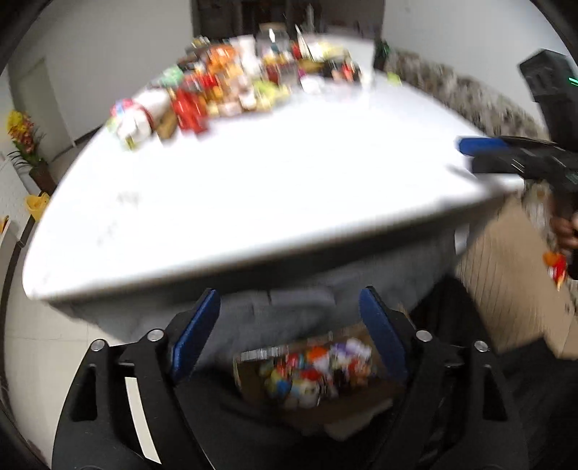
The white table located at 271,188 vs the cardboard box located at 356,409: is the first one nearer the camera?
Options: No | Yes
Yes
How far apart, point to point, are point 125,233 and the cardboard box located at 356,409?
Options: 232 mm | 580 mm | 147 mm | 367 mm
580 mm
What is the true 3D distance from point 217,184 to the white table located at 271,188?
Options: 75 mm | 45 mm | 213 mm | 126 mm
45 mm
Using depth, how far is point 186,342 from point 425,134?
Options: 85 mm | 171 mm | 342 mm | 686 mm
342 mm
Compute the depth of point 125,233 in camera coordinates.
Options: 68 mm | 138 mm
138 mm
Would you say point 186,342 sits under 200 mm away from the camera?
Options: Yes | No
Yes
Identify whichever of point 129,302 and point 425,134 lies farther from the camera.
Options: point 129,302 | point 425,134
point 425,134
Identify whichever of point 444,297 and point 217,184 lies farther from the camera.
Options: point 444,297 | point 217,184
point 444,297
